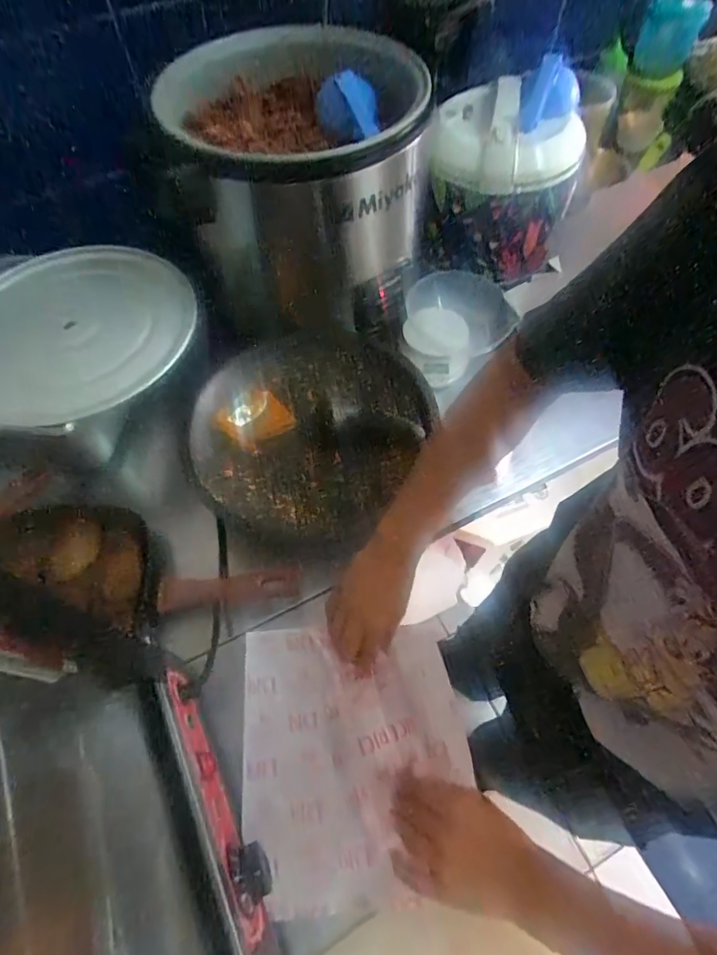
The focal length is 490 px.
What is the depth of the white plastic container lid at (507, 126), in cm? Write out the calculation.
Opposite edges: (433, 133), (586, 133)
Real size ≈ 23.5 cm
Apparent size = 586 - 433 = 153 px
Depth = focal length × real size / apparent size = 490 × 23.5 / 153 = 75.3 cm
